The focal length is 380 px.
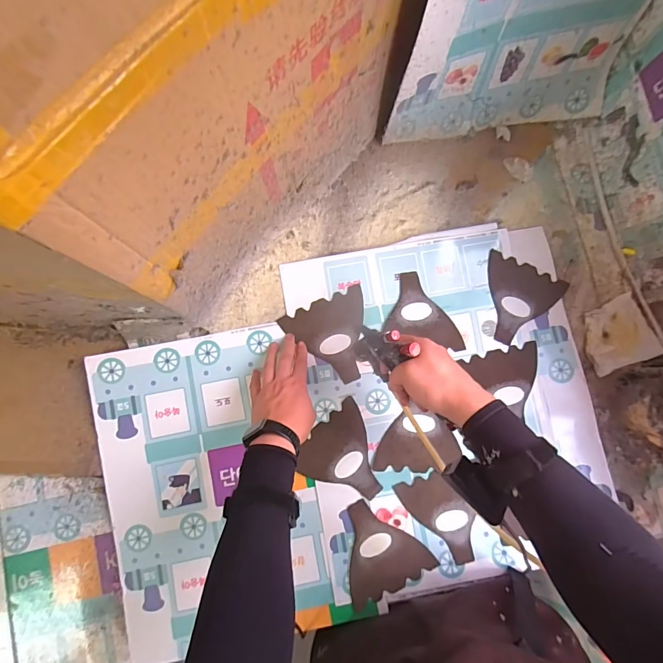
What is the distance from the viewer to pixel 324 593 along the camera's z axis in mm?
566

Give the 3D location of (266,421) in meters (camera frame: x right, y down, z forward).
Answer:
(-0.078, 0.109, 0.461)

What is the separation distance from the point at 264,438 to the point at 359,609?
1.056 feet

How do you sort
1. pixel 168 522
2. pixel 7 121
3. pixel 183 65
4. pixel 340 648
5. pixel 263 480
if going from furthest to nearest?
pixel 168 522, pixel 340 648, pixel 263 480, pixel 183 65, pixel 7 121

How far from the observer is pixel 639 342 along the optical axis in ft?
1.950

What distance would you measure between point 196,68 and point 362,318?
0.390 meters

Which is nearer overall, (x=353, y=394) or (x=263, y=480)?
(x=263, y=480)

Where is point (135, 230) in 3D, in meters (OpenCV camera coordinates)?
(-0.176, -0.091, 0.341)

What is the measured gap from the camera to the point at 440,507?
574 mm

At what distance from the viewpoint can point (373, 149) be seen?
0.637 m

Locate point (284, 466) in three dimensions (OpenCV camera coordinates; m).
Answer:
(-0.055, 0.156, 0.441)

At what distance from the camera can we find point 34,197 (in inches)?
9.44

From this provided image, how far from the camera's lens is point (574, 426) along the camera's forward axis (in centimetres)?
59.1

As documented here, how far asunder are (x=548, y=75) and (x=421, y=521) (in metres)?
0.704

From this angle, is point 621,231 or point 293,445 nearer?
point 293,445

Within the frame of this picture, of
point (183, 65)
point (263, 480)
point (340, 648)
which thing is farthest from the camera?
point (340, 648)

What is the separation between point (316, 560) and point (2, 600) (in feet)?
1.564

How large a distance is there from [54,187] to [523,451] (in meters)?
0.416

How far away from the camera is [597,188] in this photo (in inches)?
24.72

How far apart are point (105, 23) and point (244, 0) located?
10.5 centimetres

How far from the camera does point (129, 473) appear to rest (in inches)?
22.58

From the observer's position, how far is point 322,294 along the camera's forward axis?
60.4 centimetres

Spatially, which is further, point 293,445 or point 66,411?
point 66,411
